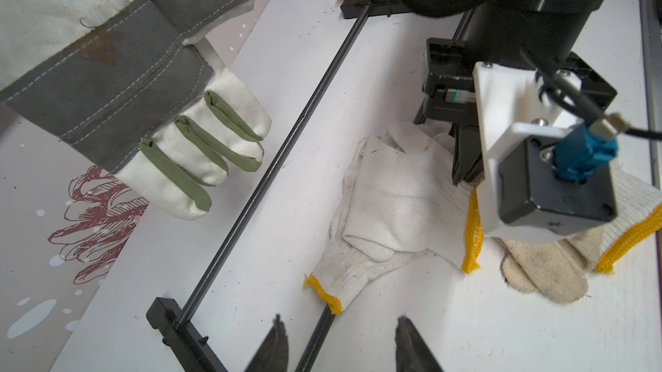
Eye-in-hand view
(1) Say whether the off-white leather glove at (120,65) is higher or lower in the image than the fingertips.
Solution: higher
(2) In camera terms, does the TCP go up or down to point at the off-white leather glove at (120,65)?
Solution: up
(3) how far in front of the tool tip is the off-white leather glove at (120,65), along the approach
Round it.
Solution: roughly 0.16 metres
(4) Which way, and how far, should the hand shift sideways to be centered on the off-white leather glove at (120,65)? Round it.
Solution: 0.16 metres to the left
